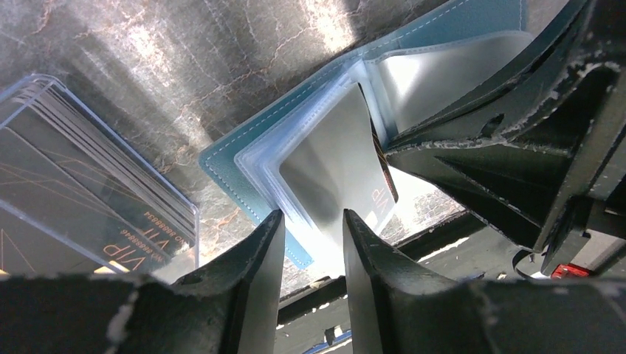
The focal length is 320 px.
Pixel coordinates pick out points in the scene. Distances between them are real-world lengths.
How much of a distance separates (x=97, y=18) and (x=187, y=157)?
63 millimetres

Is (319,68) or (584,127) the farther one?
(319,68)

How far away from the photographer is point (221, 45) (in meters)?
0.12

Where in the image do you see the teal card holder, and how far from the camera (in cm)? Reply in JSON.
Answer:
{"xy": [237, 166], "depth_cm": 14.1}

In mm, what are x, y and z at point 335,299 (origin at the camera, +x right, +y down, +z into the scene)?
(14, 99, 262)

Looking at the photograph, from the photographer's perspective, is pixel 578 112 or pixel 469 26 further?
pixel 469 26

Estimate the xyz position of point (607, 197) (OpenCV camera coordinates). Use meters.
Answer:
(0.075, 0.005, 0.082)

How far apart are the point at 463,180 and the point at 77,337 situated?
5.54 inches

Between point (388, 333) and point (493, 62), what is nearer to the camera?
point (388, 333)

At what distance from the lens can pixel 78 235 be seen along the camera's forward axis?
133 millimetres

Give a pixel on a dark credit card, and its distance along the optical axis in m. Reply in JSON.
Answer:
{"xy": [391, 186], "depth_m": 0.181}

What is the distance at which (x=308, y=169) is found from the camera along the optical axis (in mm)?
142

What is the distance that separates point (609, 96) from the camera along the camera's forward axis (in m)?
0.06

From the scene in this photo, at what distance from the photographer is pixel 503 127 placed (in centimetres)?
8.8

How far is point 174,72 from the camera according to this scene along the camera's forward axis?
0.417ft

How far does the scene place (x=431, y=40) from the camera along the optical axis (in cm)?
14.0

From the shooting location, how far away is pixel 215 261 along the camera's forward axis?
3.48 inches

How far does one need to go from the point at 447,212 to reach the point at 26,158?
22.8 centimetres

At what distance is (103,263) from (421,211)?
18.6cm
